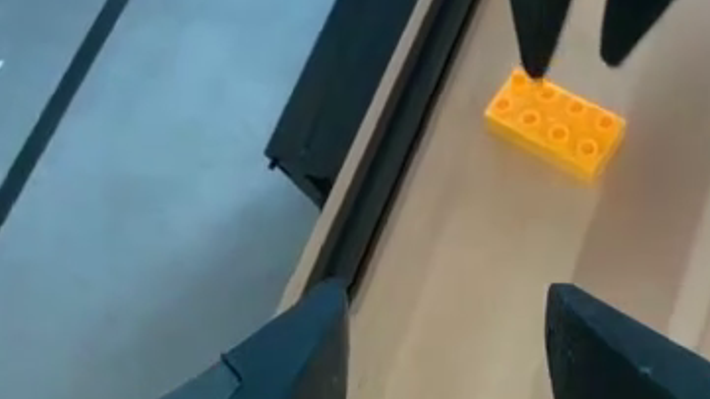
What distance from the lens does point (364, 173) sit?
34.5 cm

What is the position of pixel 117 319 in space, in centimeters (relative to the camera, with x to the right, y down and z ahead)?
(-47.9, 24.3, 131.5)

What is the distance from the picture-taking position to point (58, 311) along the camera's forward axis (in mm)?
1365

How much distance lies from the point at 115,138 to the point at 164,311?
0.462 meters

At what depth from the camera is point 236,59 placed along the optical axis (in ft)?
4.925

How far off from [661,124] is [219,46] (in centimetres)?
134.4

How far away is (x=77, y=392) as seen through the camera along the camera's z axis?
4.185ft

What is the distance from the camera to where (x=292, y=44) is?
147.0cm

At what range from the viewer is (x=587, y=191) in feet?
1.047

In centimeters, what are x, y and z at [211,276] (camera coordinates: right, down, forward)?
(-28.3, 15.3, 128.8)

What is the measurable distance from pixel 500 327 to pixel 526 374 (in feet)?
0.083

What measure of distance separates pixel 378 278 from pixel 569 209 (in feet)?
0.342

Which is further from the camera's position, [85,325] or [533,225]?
[85,325]

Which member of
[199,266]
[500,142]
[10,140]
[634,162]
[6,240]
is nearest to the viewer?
[634,162]

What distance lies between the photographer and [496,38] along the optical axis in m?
0.370

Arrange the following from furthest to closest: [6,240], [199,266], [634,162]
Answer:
[6,240]
[199,266]
[634,162]

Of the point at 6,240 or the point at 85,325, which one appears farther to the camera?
the point at 6,240

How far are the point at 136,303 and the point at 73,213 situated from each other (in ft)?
0.969

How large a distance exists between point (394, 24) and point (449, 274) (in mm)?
566

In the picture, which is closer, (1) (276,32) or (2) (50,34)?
(1) (276,32)

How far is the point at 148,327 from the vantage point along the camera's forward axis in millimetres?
1284

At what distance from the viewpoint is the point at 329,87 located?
2.711 feet

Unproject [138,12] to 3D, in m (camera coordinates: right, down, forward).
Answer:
(-0.551, -0.478, 1.664)
